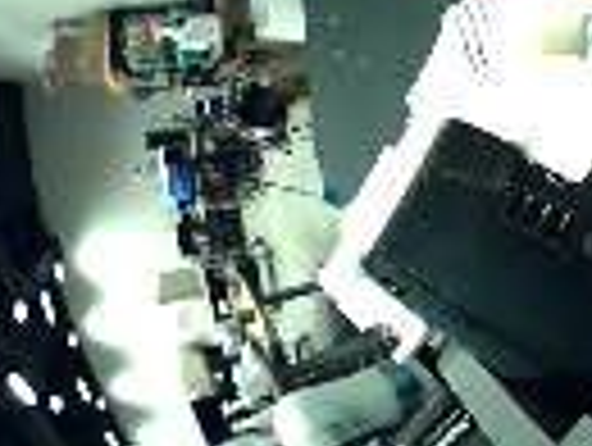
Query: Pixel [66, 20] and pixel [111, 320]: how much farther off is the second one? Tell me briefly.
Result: Estimated 4.25 meters.
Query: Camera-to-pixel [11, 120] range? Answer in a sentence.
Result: Its depth is about 4.74 meters.
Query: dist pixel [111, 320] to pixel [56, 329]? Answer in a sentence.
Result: I'd say 1.02 meters.
